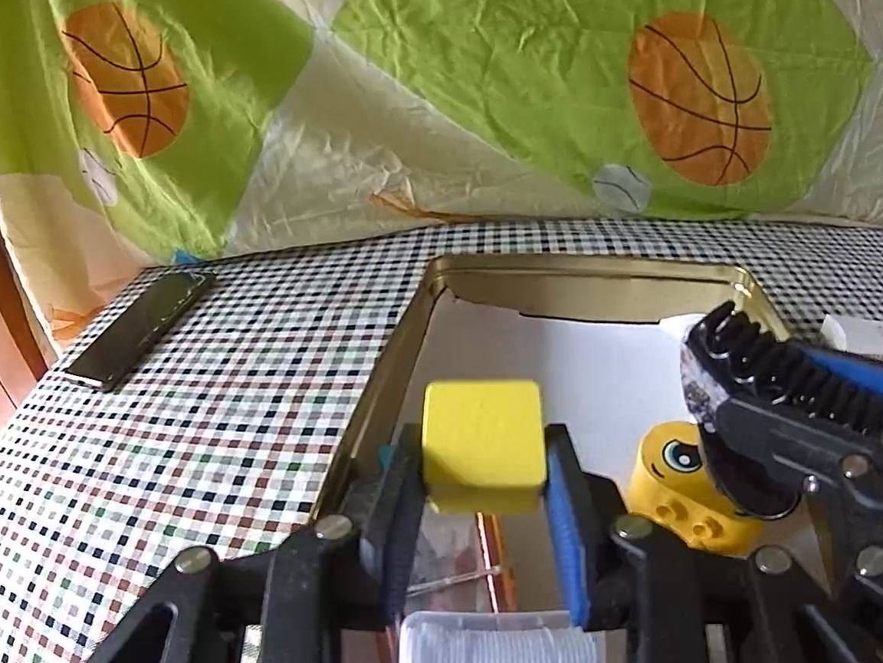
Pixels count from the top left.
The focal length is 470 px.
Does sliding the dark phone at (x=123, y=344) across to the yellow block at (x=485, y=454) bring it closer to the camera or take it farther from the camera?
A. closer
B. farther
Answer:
A
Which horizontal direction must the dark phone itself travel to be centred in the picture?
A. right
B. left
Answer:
A
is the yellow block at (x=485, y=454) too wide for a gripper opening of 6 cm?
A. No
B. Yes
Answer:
A
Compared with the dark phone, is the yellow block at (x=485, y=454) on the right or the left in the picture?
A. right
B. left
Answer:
A
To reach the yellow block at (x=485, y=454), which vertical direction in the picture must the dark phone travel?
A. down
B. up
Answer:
A
